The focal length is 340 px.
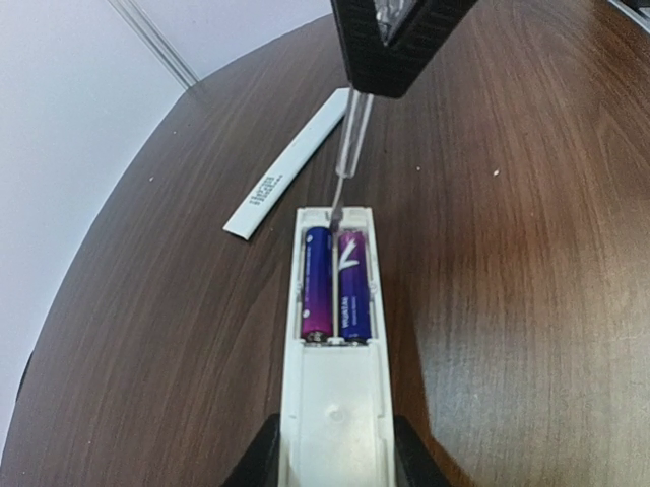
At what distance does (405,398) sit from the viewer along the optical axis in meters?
0.115

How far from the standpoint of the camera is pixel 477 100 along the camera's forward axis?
0.605ft

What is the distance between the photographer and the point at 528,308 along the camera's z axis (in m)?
0.111

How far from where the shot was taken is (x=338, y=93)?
0.852ft

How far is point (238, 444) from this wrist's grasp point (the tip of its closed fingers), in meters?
0.070

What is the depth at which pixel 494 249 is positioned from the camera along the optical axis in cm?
13.0

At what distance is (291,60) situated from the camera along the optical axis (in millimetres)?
390

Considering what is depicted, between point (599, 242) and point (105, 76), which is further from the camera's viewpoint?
point (105, 76)

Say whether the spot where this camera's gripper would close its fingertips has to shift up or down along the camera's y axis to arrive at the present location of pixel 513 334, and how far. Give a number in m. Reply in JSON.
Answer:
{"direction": "up", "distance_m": 0.024}

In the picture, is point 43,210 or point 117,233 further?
point 43,210

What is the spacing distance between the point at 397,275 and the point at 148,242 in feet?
0.808

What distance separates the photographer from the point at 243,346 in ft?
0.543

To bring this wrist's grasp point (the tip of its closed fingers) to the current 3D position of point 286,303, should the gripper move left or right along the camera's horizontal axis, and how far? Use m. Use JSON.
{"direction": "left", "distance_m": 0.024}

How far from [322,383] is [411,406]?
0.150 ft

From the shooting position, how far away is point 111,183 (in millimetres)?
498

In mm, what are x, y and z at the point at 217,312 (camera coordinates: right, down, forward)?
(-67, 34, 188)

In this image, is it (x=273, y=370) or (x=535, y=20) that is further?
(x=535, y=20)

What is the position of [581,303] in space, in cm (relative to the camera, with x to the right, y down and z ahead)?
(9.0, 1.8, 10.1)

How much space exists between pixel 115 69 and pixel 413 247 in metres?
0.681

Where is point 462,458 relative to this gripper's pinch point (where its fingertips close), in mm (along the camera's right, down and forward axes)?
(42, 15, 1)

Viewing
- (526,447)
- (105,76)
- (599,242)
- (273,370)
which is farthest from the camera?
(105,76)

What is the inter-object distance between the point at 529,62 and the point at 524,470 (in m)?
0.235

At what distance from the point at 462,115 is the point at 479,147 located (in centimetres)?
3.3

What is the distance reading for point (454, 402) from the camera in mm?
106

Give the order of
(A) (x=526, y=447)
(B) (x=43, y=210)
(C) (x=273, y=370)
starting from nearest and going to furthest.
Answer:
1. (A) (x=526, y=447)
2. (C) (x=273, y=370)
3. (B) (x=43, y=210)

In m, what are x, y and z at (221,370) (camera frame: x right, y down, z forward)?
(-0.057, 0.060, 0.163)

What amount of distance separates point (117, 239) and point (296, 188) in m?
0.259
